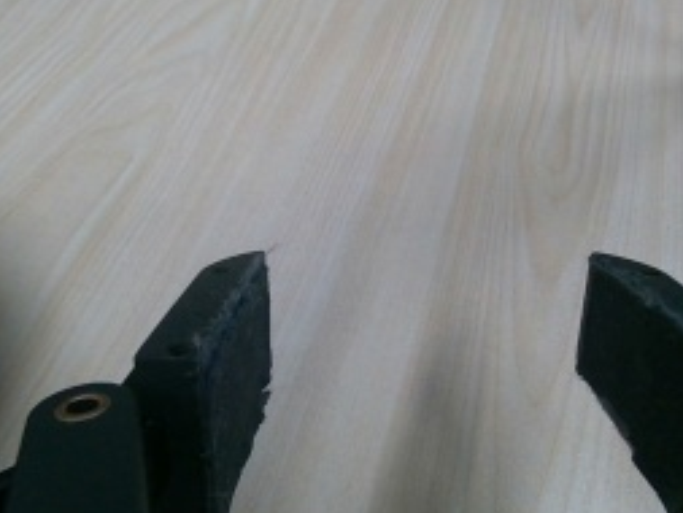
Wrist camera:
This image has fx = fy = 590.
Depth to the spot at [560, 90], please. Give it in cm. 24.7 cm.
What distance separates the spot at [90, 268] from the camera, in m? 0.201 m.
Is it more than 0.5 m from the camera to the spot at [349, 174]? No.
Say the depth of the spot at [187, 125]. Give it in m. 0.243 m.
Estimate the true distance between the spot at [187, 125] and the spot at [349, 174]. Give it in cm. 7.2 cm.
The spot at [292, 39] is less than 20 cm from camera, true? No.
